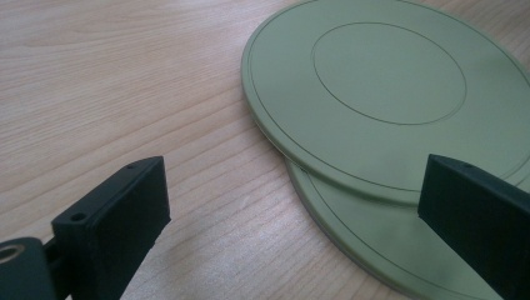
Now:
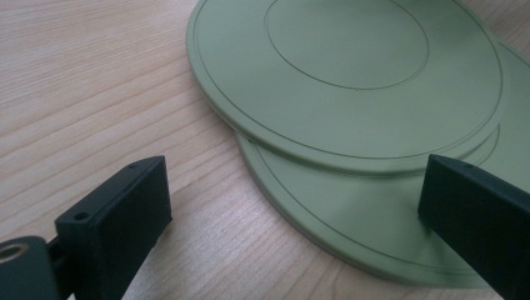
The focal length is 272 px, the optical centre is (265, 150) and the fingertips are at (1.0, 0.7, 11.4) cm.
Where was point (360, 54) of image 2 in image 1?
[400, 91]
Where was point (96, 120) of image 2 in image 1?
[160, 144]
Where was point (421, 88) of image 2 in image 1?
[460, 126]
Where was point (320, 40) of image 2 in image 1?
[362, 76]
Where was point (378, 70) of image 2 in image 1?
[417, 107]
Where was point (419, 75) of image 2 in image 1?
[457, 113]
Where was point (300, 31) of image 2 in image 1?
[344, 67]
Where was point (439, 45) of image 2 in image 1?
[476, 85]
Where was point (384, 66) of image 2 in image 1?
[423, 104]
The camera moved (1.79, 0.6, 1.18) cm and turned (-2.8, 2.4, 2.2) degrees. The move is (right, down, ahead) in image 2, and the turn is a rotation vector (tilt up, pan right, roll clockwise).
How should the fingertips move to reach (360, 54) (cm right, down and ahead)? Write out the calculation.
Same point in image 1: (400, 91)
Lens distortion: small
Without the rotation = (400, 91) rotated by (2.8, -2.4, -2.2) degrees = (385, 73)
Parallax in x = 385 - 360 = 25 px
Pixels from centre = 385 - 265 = 120 px
Depth = (focal length · move right - pixels from centre · move ahead) / parallax = (272 · 1.79 - 120 · 1.18) / 25 = (486.88 - 141.6) / 25 = 345.28 / 25 = 13.8 cm
Right of the camera = (x - centre x) · depth / focal length = (360 - 265) · 13.8 / 272 = 4.8 cm
Down from the camera = (y - centre y) · depth / focal length = (54 - 150) · 13.8 / 272 = -4.9 cm
Offset = (right, down, depth) - fingertips = (4.8, -4.9, 13.8) - (1.0, 0.7, 11.4) = (3.8, -5.6, 2.4) cm
Between the fingers? no
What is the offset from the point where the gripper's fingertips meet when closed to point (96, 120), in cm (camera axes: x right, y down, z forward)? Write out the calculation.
Same point in image 1: (160, 144)
Lens distortion: small
Without the rotation = (160, 144) rotated by (2.8, -2.4, -2.2) degrees = (146, 135)
Parallax in x = 146 - 96 = 50 px
Pixels from centre = 146 - 265 = -119 px
Depth = (focal length · move right - pixels from centre · move ahead) / parallax = (272 · 1.79 - (-119) · 1.18) / 50 = (486.88 - (-140.42)) / 50 = 627.3 / 50 = 12.5 cm
Right of the camera = (x - centre x) · depth / focal length = (96 - 265) · 12.5 / 272 = -7.8 cm
Down from the camera = (y - centre y) · depth / focal length = (120 - 150) · 12.5 / 272 = -1.4 cm
Offset = (right, down, depth) - fingertips = (-7.8, -1.4, 12.5) - (1.0, 0.7, 11.4) = (-8.8, -2.1, 1.1) cm
Between the fingers? no
